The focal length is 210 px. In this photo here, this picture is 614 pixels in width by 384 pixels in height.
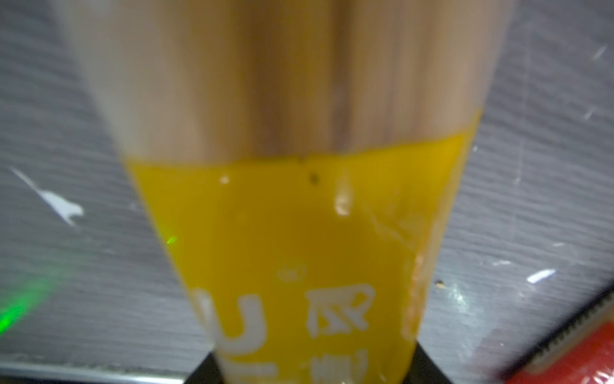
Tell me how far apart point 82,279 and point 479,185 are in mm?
146

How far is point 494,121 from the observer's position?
6.2cm

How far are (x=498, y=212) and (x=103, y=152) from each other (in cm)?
12.8

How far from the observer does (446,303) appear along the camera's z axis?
0.100m

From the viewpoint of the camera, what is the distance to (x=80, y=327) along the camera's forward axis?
0.304 feet

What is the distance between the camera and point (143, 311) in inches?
3.58

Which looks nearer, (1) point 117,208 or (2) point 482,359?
(1) point 117,208

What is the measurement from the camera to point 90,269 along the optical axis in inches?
3.09

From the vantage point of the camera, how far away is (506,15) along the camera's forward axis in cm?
5.1

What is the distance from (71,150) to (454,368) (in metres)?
0.207

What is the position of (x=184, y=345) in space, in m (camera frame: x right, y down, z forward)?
(-0.062, 0.073, 0.104)

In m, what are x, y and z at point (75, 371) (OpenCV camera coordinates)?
(-0.119, 0.087, 0.108)

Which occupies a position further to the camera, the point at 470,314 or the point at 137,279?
the point at 470,314

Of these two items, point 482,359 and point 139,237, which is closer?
point 139,237

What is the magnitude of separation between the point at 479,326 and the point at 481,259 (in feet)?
0.168

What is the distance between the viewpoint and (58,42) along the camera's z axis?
50 mm

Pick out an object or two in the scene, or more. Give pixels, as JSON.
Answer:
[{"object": "yellow pasta package", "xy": [299, 249]}]

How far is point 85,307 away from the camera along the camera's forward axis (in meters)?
0.087
